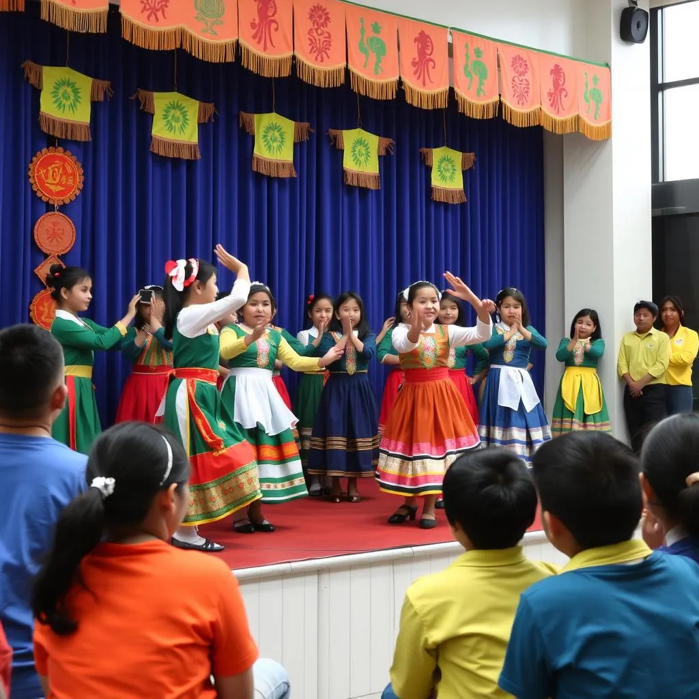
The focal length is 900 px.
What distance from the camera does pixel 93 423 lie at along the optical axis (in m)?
4.59

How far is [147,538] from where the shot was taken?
142 centimetres

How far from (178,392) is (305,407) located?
1871 mm

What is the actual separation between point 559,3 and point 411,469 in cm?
418

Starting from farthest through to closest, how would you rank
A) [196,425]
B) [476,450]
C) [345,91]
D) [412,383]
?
[345,91]
[412,383]
[196,425]
[476,450]

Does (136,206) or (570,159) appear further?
(570,159)

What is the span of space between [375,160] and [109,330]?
2.53 metres

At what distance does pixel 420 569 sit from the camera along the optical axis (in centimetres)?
354

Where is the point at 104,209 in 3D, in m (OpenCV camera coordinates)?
(-1.38, -0.79, 5.10)

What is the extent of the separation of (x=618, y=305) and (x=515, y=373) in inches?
69.5

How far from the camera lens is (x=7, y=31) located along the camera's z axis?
482 centimetres

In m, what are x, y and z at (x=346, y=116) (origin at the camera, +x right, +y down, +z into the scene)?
(-0.02, -1.60, 6.21)

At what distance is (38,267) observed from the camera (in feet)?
15.9

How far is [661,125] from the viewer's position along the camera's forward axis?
23.6 ft

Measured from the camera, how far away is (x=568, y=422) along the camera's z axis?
6574 millimetres

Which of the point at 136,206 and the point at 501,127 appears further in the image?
the point at 501,127

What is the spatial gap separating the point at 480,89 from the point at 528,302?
1.95 m

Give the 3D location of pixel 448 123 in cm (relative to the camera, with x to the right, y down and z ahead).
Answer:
(74, -169, 675)

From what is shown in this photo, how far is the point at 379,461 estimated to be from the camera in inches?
169

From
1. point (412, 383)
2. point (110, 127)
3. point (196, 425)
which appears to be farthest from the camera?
point (110, 127)

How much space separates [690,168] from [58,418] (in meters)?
5.19

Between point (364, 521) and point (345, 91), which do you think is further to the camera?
point (345, 91)

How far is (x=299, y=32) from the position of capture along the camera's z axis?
513 centimetres
